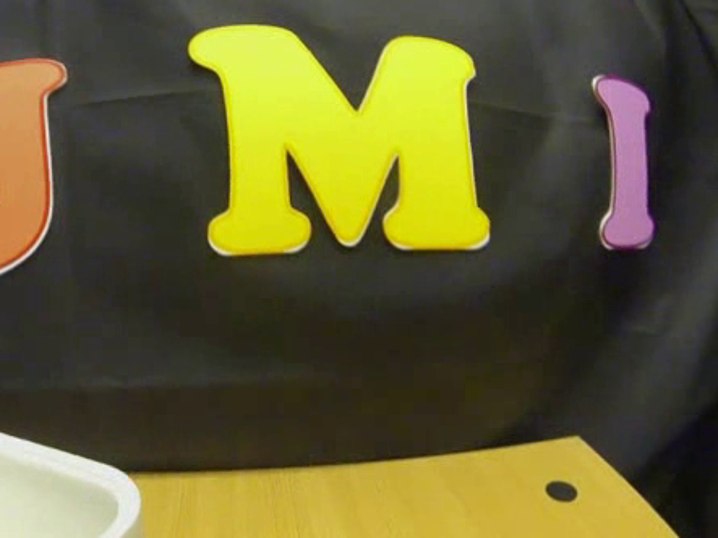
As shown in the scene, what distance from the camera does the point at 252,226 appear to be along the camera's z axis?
1.837 ft

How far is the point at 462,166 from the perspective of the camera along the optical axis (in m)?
0.63

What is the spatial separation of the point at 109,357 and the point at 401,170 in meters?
0.42

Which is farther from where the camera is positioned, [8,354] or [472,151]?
[472,151]

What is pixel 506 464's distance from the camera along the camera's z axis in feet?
2.29

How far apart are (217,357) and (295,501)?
0.737ft

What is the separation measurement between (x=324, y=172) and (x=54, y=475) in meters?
0.46

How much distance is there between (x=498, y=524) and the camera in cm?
55.8

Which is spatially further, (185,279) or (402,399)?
(402,399)

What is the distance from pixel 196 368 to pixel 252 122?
32.4 cm

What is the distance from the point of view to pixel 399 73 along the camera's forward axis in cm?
60.4

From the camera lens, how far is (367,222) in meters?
0.60

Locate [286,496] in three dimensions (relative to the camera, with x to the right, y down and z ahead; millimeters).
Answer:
(-73, 313, 580)

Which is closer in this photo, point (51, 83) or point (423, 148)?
point (51, 83)

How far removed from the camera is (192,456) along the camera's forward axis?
57.6 centimetres

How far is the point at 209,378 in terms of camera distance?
0.57m

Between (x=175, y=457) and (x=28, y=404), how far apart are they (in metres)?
0.20

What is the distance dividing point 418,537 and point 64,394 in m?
0.46

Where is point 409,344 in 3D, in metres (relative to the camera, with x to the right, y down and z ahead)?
(0.064, 0.100, 0.637)

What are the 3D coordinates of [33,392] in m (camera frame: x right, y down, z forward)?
(-0.373, 0.160, 0.497)

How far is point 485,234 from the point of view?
649 millimetres
